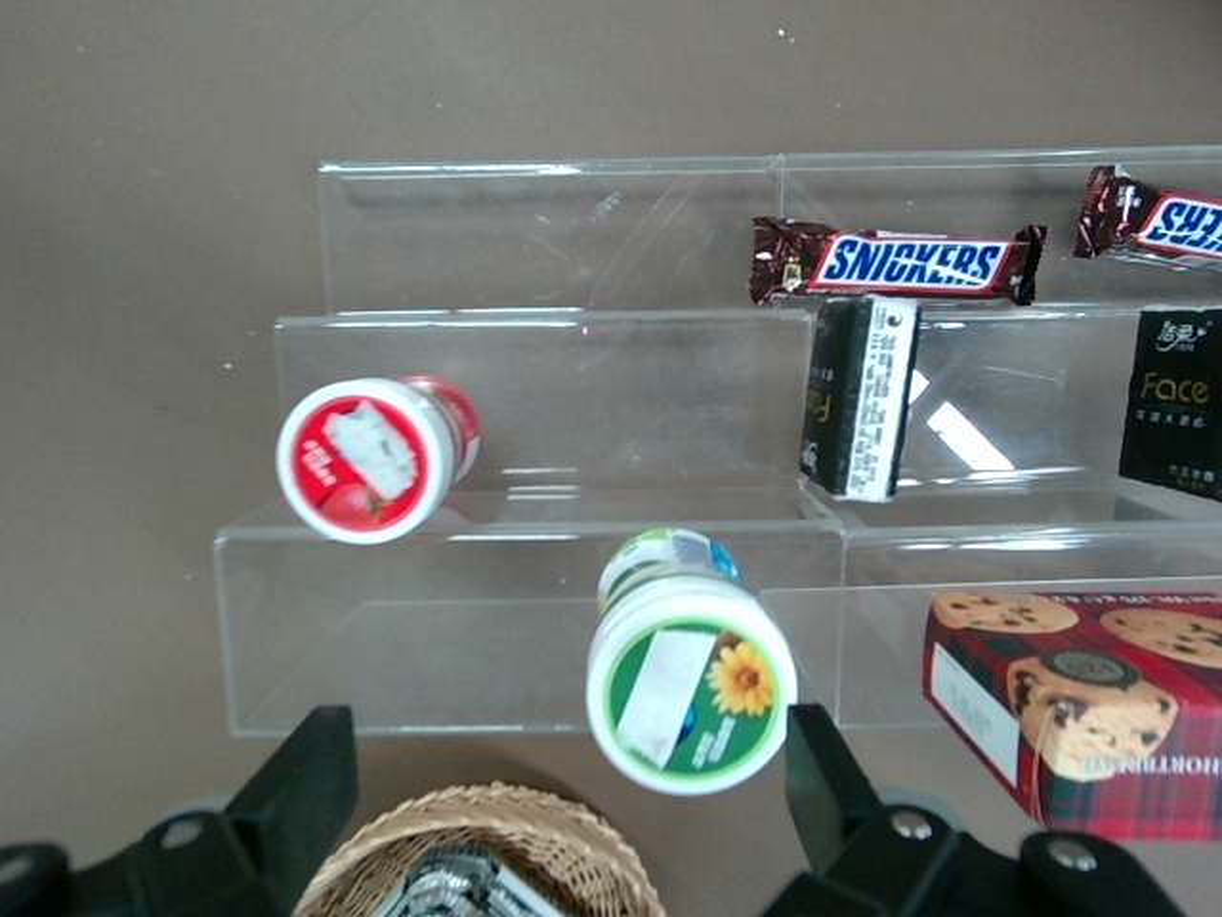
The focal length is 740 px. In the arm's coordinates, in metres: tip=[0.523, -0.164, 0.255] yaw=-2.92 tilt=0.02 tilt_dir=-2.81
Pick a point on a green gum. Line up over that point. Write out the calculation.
Green gum: pixel (688, 681)
Spot straight below the gripper: (580, 644)
Error right in the picture ≈ 0.027 m
Error up in the picture ≈ -0.008 m
Picture right, in the arm's axes = (cos(yaw), sin(yaw)) = (cos(-2.92), sin(-2.92)) = (-0.976, -0.220)
Picture up, in the arm's axes = (-sin(yaw), cos(yaw)) = (0.220, -0.976)
Move = error right × picture right + error up × picture up = 0.027 × (-0.976, -0.220) + (-0.008) × (0.220, -0.976) = (-0.028, 0.002) m
Target = tip + move = (0.523, -0.164) + (-0.028, 0.002) = (0.495, -0.162) m
Distance to move = √((-0.028)² + 0.002²) = 0.028 m
Lined up before the move (within 0.02 m)? 0.028 ≥ 0.02, so no
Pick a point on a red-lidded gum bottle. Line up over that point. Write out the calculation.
Red-lidded gum bottle: pixel (367, 461)
Spot straight below the gripper: (580, 644)
Error right in the picture ≈ -0.071 m
Error up in the picture ≈ 0.044 m
Picture right, in the arm's axes = (cos(yaw), sin(yaw)) = (cos(-2.92), sin(-2.92)) = (-0.976, -0.220)
Picture up, in the arm's axes = (-sin(yaw), cos(yaw)) = (0.220, -0.976)
Move = error right × picture right + error up × picture up = -0.071 × (-0.976, -0.220) + 0.044 × (0.220, -0.976) = (0.079, -0.027) m
Target = tip + move = (0.523, -0.164) + (0.079, -0.027) = (0.602, -0.191) m
Distance to move = √(0.079² + (-0.027)²) = 0.083 m
Lined up before the move (within 0.02 m)? 0.083 ≥ 0.02, so no
